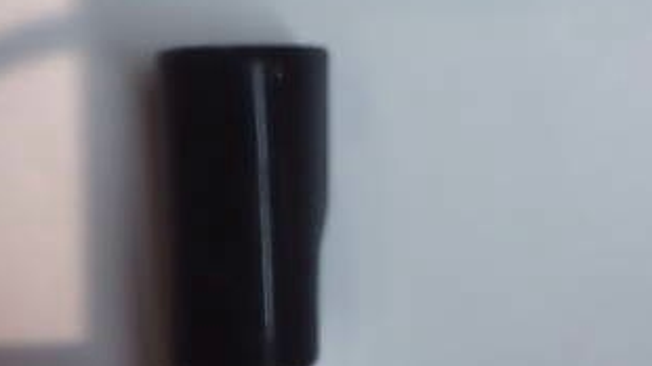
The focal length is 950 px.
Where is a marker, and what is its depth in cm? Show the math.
Pixel: (245, 108)
Edges: (173, 337), (316, 337)
Size in the image = 316 - 173 = 143 px
Real size: about 1.3 cm
Depth = focal length * real size / size in the image = 950 * 1.3 / 143 = 8.6 cm
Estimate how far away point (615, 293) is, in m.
0.095
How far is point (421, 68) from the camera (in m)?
0.091
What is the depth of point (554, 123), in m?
0.092
